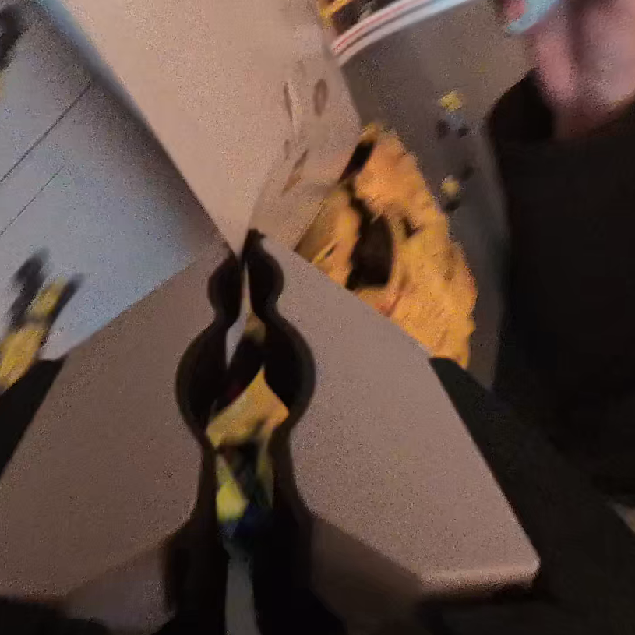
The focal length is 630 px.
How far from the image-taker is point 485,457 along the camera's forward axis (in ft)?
0.270

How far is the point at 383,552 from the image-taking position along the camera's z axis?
2.74 inches

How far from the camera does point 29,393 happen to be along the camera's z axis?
0.279 ft

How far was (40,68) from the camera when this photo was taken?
0.679ft

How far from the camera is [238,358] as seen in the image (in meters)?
0.262

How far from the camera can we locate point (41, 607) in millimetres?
61

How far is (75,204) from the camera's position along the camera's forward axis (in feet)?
0.699

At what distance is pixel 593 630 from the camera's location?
0.213 feet

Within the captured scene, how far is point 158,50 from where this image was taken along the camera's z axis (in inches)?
10.04
